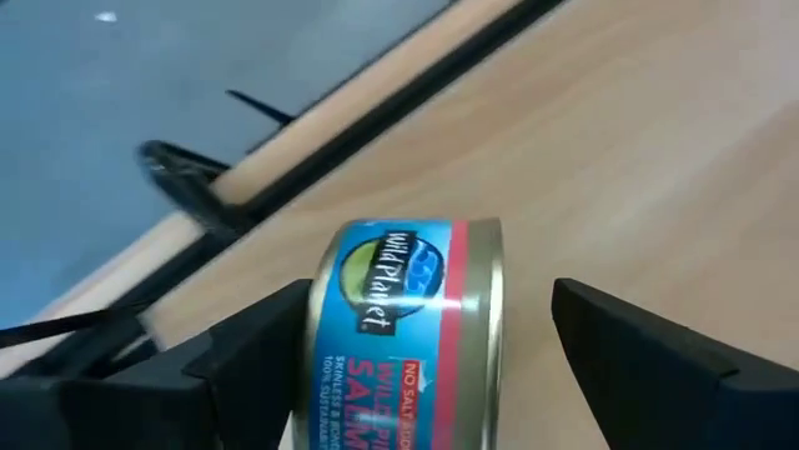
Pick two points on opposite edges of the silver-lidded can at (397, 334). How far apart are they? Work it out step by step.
True size ≈ 4.0 cm
Endpoints: (306, 334), (501, 334)
Size in the image = 501 - 306 = 195 px
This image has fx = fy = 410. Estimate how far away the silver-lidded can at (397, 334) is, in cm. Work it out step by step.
Distance from the camera = focal length × true size / size in the image = 410 × 4.0 / 195 = 8.4 cm
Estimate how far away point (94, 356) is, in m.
0.17
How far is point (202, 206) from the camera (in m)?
0.17
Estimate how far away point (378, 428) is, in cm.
7.8
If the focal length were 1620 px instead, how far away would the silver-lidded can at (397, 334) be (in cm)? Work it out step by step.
Distance from the camera = focal length × true size / size in the image = 1620 × 4.0 / 195 = 33.2 cm
